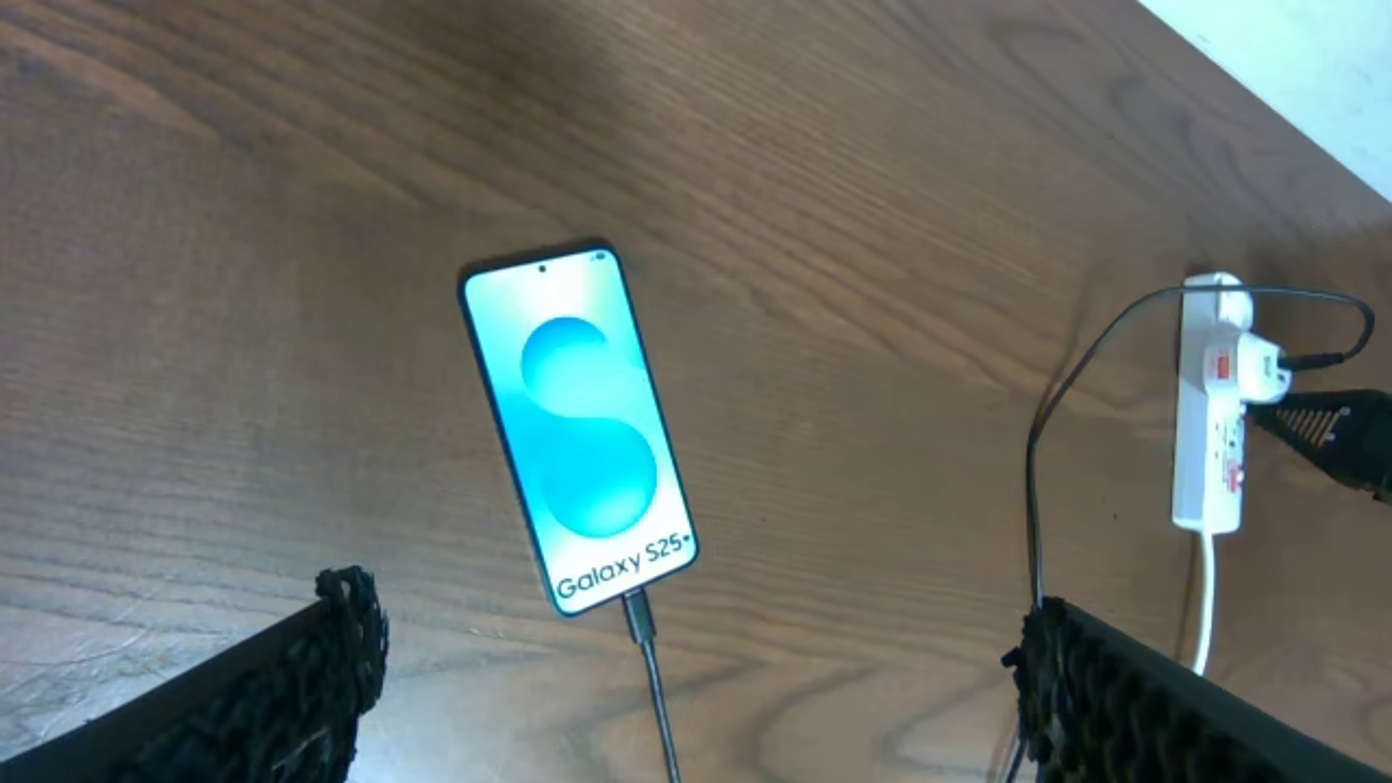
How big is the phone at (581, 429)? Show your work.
Physical span ~ 16.1 cm
Opposite edges: (531, 250), (628, 591)
Span in the image = sqrt((628 - 531)**2 + (591 - 250)**2) = 355 px
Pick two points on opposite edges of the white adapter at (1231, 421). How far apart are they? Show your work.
Physical span ~ 18.8 cm
Opposite edges: (1226, 532), (1239, 293)
Span in the image = sqrt((1239 - 1226)**2 + (532 - 293)**2) = 239 px
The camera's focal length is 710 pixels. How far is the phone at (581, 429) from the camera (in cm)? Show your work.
Depth = focal length * physical span / span in the image = 710 * 16.1 / 355 = 32.2 cm
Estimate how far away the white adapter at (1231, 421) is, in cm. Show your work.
Depth = focal length * physical span / span in the image = 710 * 18.8 / 239 = 55.8 cm
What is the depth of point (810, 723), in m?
0.38
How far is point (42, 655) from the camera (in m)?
0.23
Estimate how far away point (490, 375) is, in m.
0.30
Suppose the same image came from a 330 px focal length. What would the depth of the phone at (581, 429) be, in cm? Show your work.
Depth = focal length * physical span / span in the image = 330 * 16.1 / 355 = 15.0 cm
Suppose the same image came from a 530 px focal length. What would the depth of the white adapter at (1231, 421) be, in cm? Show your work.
Depth = focal length * physical span / span in the image = 530 * 18.8 / 239 = 41.7 cm
